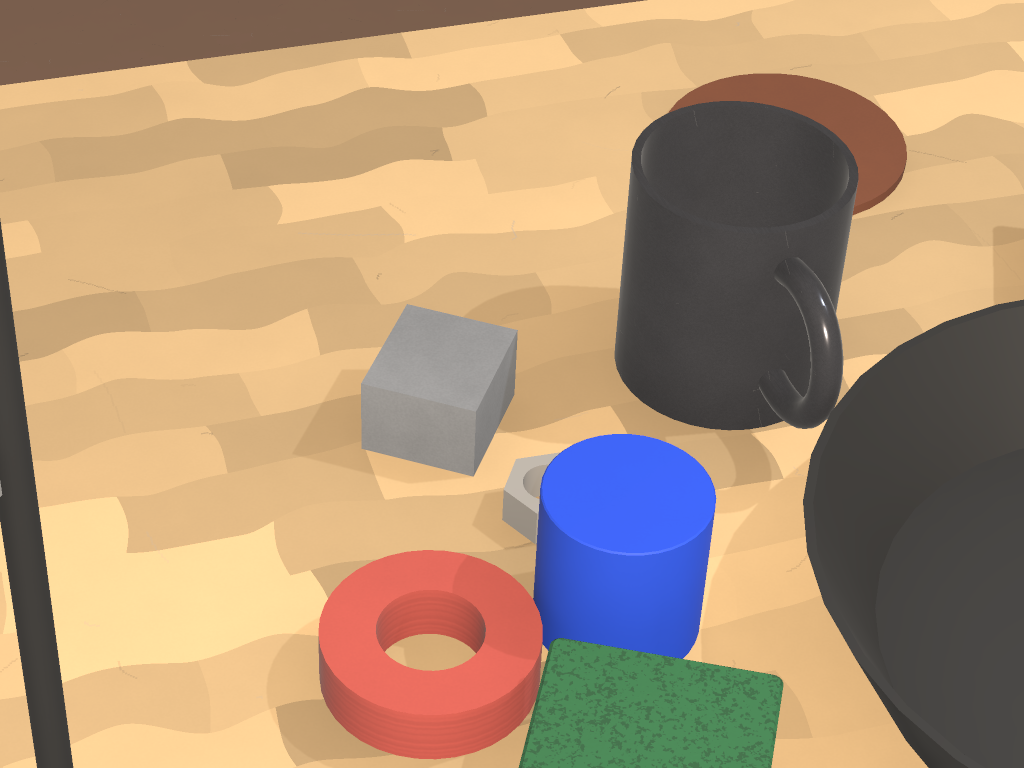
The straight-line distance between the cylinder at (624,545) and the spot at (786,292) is 0.125 meters.
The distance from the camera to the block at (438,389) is 0.736 meters.
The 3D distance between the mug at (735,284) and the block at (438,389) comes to 0.100 meters.
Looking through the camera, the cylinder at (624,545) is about 0.650 meters away.
